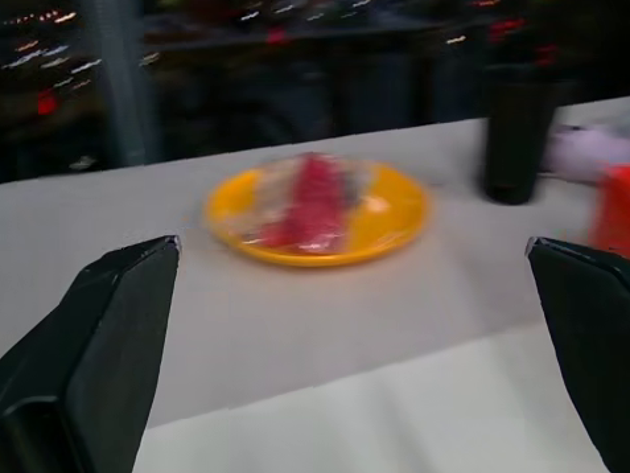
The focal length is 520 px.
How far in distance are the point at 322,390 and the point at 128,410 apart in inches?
8.20

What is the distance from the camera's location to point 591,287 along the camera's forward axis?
0.083 meters

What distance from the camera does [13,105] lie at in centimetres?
87.4

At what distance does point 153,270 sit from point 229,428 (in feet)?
0.616

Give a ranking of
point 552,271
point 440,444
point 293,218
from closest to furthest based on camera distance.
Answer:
point 552,271
point 440,444
point 293,218

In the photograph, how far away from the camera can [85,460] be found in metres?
0.064

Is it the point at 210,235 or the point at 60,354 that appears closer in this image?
the point at 60,354

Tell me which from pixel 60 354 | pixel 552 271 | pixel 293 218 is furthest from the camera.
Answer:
pixel 293 218

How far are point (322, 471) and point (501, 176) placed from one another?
304 mm

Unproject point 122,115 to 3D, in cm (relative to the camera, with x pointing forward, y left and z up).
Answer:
(78.8, 29.2, 18.4)

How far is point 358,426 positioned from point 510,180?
0.905 ft

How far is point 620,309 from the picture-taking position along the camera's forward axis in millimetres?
75

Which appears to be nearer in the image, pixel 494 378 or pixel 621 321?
pixel 621 321

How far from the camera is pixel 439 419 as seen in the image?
0.255 metres

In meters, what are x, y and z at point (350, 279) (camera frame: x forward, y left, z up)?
(0.365, -0.025, -0.029)

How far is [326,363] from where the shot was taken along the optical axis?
0.293 meters

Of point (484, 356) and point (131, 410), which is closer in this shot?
point (131, 410)

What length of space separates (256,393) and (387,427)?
2.76 inches

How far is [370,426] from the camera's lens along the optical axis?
0.832ft

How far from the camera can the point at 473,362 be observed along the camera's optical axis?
286 millimetres

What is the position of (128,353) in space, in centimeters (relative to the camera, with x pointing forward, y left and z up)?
(7.5, 2.7, -1.7)

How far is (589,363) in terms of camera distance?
83 mm

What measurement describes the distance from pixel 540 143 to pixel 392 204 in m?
0.134
